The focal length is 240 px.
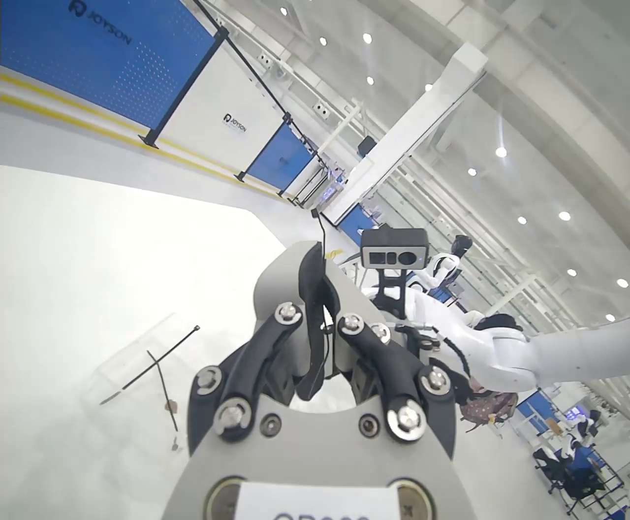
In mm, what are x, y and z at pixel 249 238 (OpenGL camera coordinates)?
(-192, 60, -640)

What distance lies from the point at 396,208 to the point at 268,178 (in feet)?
10.266

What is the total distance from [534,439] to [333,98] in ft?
24.566

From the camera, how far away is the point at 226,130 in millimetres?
2673

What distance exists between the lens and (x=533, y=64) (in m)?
2.890

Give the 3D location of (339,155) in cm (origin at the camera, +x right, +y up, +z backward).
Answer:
(46.4, 249.7, -556.8)

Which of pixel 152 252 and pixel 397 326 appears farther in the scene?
pixel 152 252

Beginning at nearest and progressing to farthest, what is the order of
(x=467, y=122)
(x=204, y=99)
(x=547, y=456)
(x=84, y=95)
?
1. (x=84, y=95)
2. (x=204, y=99)
3. (x=547, y=456)
4. (x=467, y=122)

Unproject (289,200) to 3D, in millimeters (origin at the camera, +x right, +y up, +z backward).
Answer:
(-639, 1285, -5017)

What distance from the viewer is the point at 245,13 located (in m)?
4.350

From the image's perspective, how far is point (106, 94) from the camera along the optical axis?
1.585m

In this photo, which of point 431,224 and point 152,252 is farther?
point 431,224

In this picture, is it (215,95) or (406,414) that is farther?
(215,95)

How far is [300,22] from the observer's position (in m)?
4.462

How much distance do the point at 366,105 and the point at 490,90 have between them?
244.5 cm

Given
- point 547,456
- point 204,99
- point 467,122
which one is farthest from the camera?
point 467,122

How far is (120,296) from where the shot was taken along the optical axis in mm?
258

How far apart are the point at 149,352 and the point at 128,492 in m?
0.119

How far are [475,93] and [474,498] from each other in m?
5.200

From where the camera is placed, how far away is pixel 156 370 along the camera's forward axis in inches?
9.05

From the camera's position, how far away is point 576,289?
4298mm

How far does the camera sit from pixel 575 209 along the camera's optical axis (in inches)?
140.75

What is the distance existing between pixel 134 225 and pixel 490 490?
2999 millimetres
